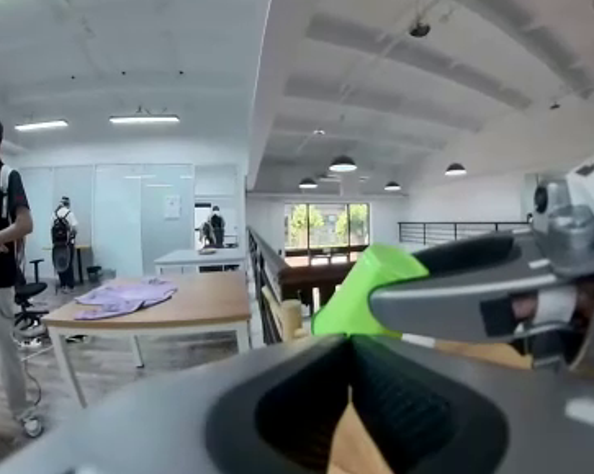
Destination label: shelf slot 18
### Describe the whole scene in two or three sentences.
A gripper with dark jaws and a bright green object fills the foreground of a large, bright indoor space with white ceilings and hanging lamps. On the left, a few people stand around tables in front of pale glass panels, and a purple cloth lies on the nearest table. Dark railings and large windows with greenery outside can be seen farther back.

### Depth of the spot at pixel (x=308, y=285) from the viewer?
The camera is separated from the spot at pixel (x=308, y=285) by 0.84 metres.

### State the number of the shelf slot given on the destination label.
Slot 18

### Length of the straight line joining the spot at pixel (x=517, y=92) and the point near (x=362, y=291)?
The real-world distance between the spot at pixel (x=517, y=92) and the point near (x=362, y=291) is approximately 6.14 metres.

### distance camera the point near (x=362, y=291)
The distance between the lens and the point near (x=362, y=291) is 0.15 metres.

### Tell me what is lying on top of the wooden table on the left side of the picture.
It is a crumpled light purple cloth, possibly a garment.

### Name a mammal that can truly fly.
A bat is a mammal that can truly fly.

